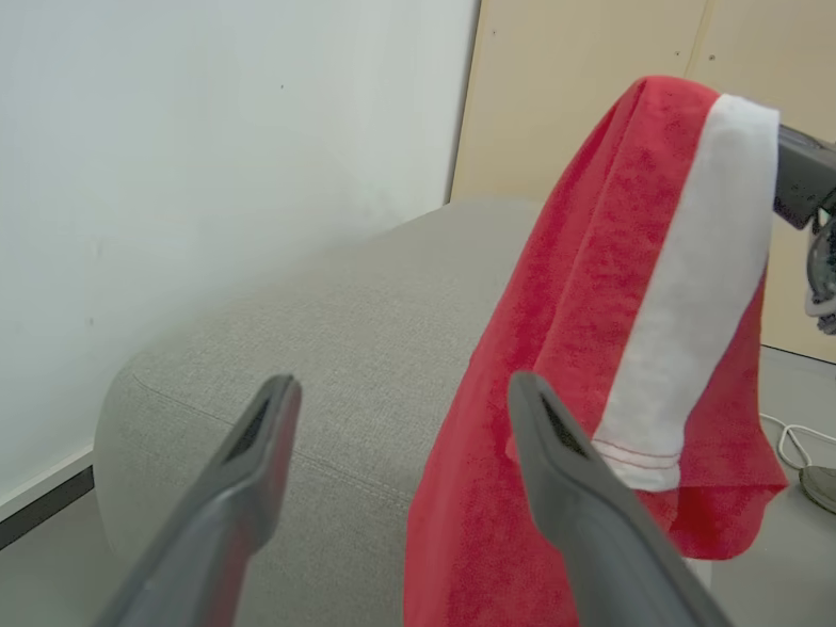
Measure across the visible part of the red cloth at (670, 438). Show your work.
Physical span ~ 14.0 cm
Edge pixels: (474, 354), (782, 487)
Span in pixels = sqrt((782 - 474)**2 + (487 - 354)**2) = 335 px
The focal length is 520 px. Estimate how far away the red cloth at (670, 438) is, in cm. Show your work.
Depth = focal length * physical span / span in pixels = 520 * 14.0 / 335 = 21.7 cm
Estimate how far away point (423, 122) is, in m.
1.376
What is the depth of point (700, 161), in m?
0.185
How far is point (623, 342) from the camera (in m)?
0.204
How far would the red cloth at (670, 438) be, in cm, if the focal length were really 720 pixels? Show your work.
Depth = focal length * physical span / span in pixels = 720 * 14.0 / 335 = 30.1 cm
